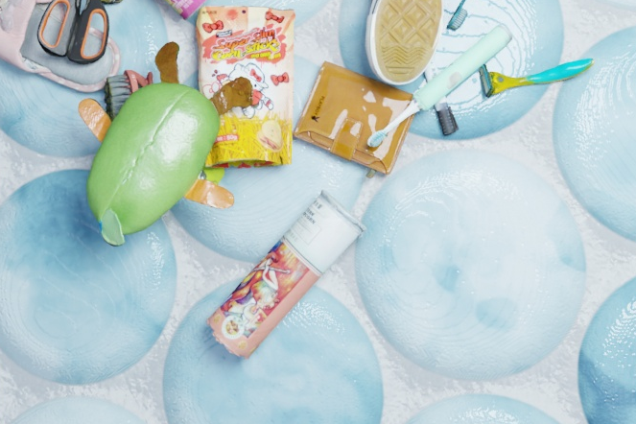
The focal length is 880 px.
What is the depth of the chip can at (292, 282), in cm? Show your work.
Opposite edges: (344, 209), (222, 345)
Real span parallel to the image plane ≈ 22.1 cm
Apparent span = √((344 − 222)² + (345 − 209)²) = 183 px
Depth = focal length × real span ÷ apparent span = 880 × 22.1 ÷ 183 = 106.3 cm
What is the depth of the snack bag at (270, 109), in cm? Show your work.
Opposite edges: (244, 6), (244, 166)
Real span parallel to the image plane ≈ 20.1 cm
Apparent span = 166 − 6 = 160 px
Depth = focal length × real span ÷ apparent span = 880 × 20.1 ÷ 160 = 110.5 cm
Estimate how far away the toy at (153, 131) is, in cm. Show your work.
Opposite edges: (246, 79), (106, 242)
Real span parallel to the image plane ≈ 25.5 cm
Apparent span = √((246 − 106)² + (242 − 79)²) = 215 px
Depth = focal length × real span ÷ apparent span = 880 × 25.5 ÷ 215 = 104.4 cm
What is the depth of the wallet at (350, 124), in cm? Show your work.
Opposite edges: (309, 96), (405, 137)
Real span parallel to the image plane ≈ 12.9 cm
Apparent span = √((405 − 309)² + (137 − 96)²) = 104 px
Depth = focal length × real span ÷ apparent span = 880 × 12.9 ÷ 104 = 109.2 cm
